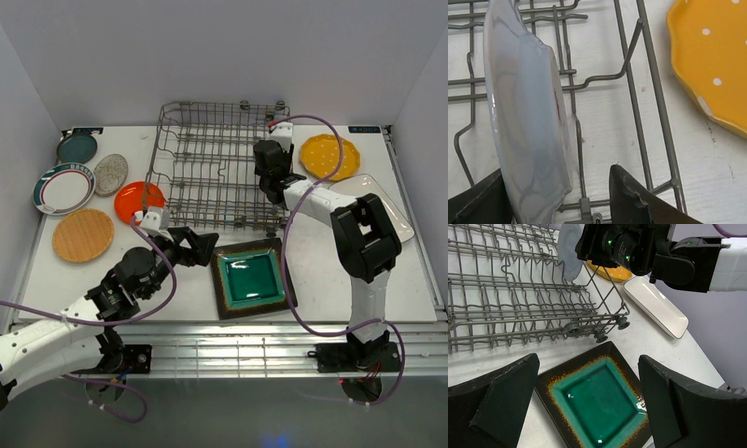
How far does the camera sit from the pale blue plate seen at [525, 133]? Use centimetres. Answer: Its depth is about 12.3 cm.
Which is nearer to us in this shot, the spot at [453, 82] or the spot at [617, 188]? Answer: The spot at [617, 188] is nearer.
If I'm looking through this camera, how far away is the spot at [503, 123]? Use centimetres. Answer: 11.3 cm, roughly.
Which is farther away in this picture, the spot at [634, 119] or the spot at [503, 77]? Answer: Probably the spot at [634, 119].
What depth would a depth sensor at the camera report for the spot at [716, 89]? Use centimetres. Answer: Its depth is about 28.4 cm.
